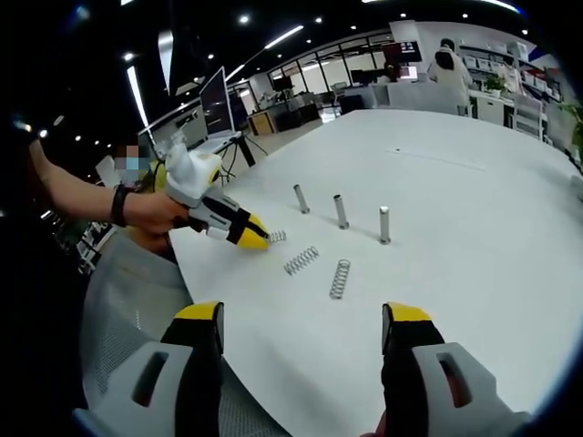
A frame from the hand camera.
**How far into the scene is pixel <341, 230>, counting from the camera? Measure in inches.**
12.0 inches

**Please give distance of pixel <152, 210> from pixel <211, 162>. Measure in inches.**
4.6 inches

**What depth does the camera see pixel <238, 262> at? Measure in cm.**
32.3 centimetres

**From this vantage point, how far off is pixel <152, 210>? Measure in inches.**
8.9 inches

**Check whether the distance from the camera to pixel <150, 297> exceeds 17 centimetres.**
Yep

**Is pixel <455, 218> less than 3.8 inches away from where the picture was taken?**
Nope

